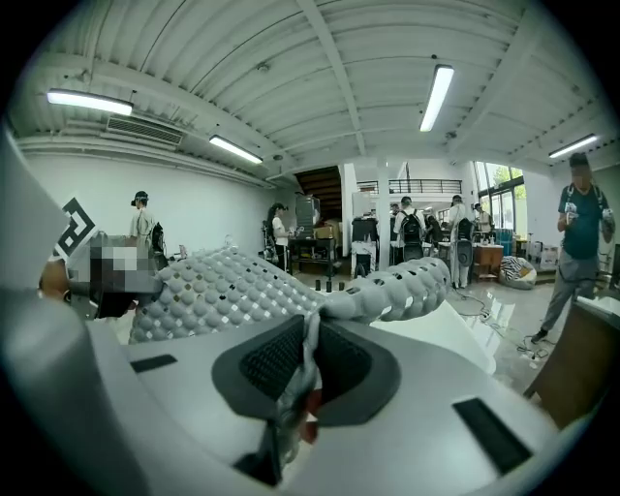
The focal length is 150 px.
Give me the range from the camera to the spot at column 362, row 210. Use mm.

4221 mm

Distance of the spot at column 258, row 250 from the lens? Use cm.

440.2 cm

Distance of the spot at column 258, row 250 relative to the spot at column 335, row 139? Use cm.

366.5 cm

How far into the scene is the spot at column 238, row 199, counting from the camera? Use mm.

3619 mm

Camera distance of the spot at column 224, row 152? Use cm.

255.9 cm

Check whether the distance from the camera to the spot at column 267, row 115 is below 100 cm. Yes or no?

No

